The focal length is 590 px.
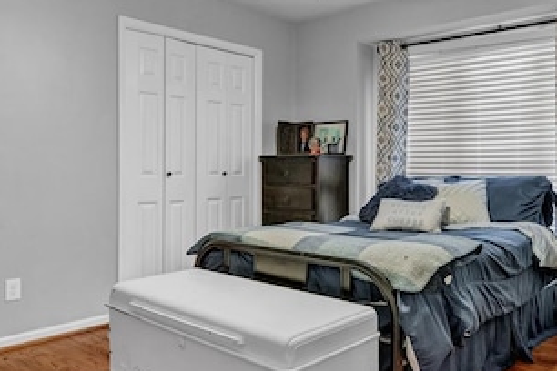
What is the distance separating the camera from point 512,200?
3.77 m

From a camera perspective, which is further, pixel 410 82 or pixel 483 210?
pixel 410 82

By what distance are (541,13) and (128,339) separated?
130 inches

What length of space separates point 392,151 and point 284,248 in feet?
7.27

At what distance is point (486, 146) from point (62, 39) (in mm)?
3000

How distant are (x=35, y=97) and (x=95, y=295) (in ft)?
4.30

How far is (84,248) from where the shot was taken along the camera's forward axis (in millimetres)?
3930

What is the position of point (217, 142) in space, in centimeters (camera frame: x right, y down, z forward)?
(-46, -34, 468)

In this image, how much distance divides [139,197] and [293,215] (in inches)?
46.7

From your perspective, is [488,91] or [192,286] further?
[488,91]

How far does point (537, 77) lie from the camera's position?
4052 mm

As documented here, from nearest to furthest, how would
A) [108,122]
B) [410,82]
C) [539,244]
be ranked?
[539,244], [108,122], [410,82]

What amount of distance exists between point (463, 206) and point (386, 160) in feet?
3.72

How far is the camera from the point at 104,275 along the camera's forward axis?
4034 mm

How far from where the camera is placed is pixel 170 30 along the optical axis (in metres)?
4.32

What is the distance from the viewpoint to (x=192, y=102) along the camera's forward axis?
14.7ft

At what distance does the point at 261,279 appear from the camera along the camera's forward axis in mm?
2981

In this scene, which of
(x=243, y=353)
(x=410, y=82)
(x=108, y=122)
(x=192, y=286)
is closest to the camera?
(x=243, y=353)

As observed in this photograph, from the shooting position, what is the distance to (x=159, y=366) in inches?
97.9

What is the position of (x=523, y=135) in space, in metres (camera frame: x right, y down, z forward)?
(1.77, -0.36, 4.13)

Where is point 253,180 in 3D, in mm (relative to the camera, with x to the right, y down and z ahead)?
(-192, -40, 4990)

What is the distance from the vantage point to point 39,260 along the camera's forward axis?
3.72 m
